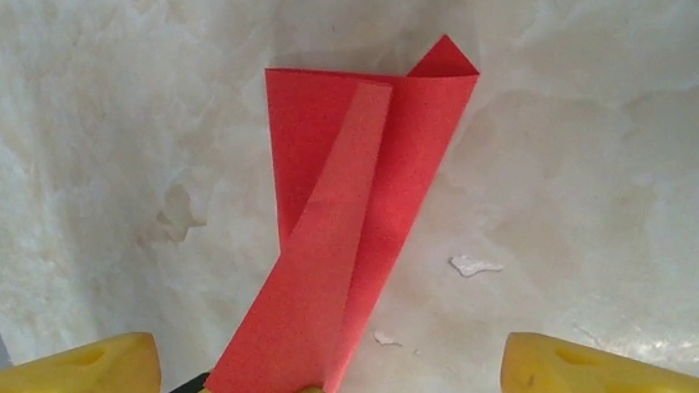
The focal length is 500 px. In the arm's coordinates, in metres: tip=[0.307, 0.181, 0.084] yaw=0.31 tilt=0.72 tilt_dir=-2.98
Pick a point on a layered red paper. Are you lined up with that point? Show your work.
Layered red paper: pixel (360, 141)
Spot straight below the gripper: (496, 223)
Gap right in the image: about -0.025 m
Gap up in the image: about 0.028 m
Image right, in the arm's axes = (cos(yaw), sin(yaw)) = (cos(0.31), sin(0.31)) = (0.952, 0.305)
Image up, in the arm's axes = (-sin(yaw), cos(yaw)) = (-0.305, 0.952)
Move = gap right * image right + gap up * image up = -0.025 * (0.952, 0.305) + 0.028 * (-0.305, 0.952) = (-0.032, 0.019) m
New position = tip + move = (0.307, 0.181) + (-0.032, 0.019) = (0.275, 0.200) m
Length of the move = sqrt((-0.032)^2 + 0.019^2) = 0.037 m
Lined up (within 0.02 m)? 0.037 >= 0.02, so no
